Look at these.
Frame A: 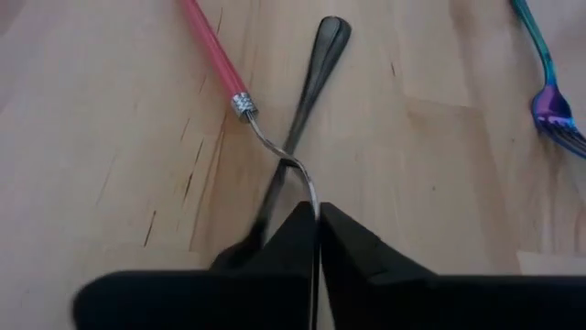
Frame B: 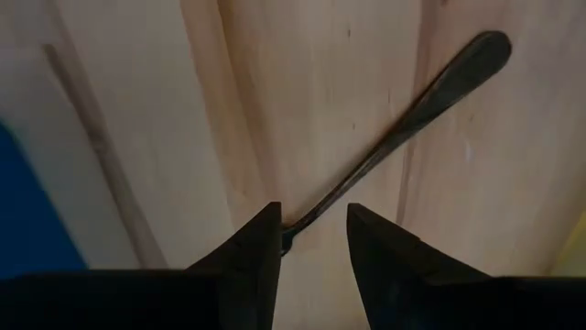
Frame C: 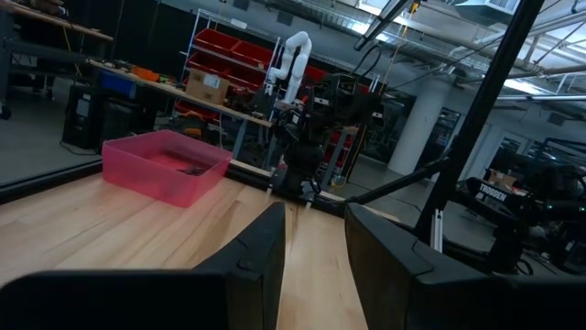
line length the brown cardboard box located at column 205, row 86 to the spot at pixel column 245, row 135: 0.629 metres
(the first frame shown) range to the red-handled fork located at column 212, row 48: 0.144 metres
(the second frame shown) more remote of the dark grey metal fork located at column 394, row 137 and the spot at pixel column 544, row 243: the spot at pixel column 544, row 243
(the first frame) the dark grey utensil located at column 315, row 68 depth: 0.160 metres
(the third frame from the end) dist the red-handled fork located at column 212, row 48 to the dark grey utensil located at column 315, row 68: 0.054 metres
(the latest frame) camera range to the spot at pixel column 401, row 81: 5.012 metres
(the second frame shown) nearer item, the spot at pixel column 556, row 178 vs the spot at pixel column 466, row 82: the spot at pixel column 466, row 82
